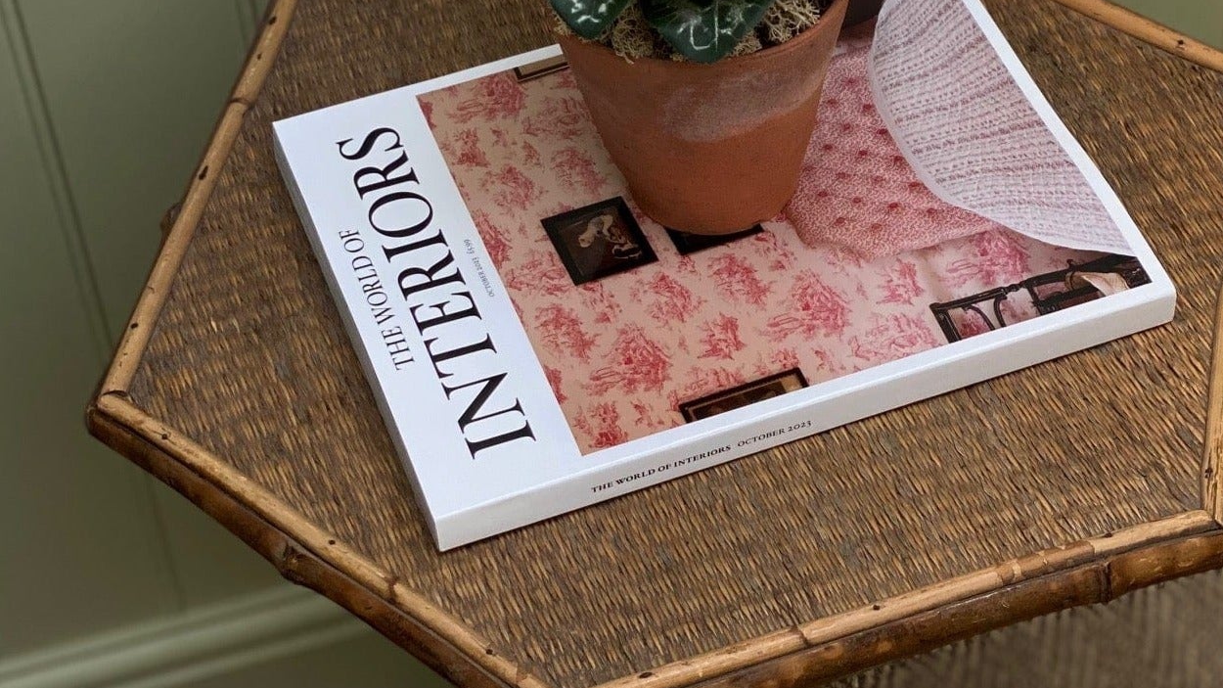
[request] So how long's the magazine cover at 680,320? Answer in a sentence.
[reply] It's 287 mm long.
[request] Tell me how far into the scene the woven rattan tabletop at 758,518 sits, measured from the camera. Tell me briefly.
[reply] 916 mm from the camera.
